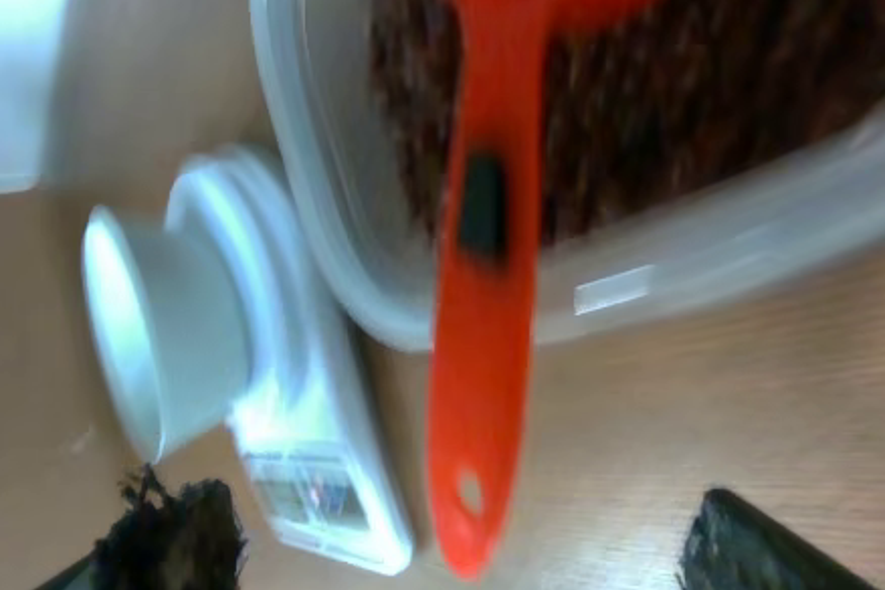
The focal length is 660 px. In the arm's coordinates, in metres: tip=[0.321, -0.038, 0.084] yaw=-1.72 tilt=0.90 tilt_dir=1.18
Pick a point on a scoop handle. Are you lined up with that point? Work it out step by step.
Scoop handle: at (492, 205)
Spot straight below the gripper: (788, 366)
Gap right in the image: about -0.013 m
Gap up in the image: about 0.042 m
Image right, in the arm's axes = (cos(yaw), sin(yaw)) = (cos(-1.72), sin(-1.72)) = (-0.149, -0.989)
Image up, in the arm's axes = (-sin(yaw), cos(yaw)) = (0.989, -0.149)
Move = gap right * image right + gap up * image up = -0.013 * (-0.149, -0.989) + 0.042 * (0.989, -0.149) = (0.043, 0.007) m
Goal = tip + move = (0.321, -0.038) + (0.043, 0.007) = (0.364, -0.031) m
Length of the move = sqrt(0.043^2 + 0.007^2) = 0.044 m
Lined up (within 0.02 m)? 0.044 >= 0.02, so no
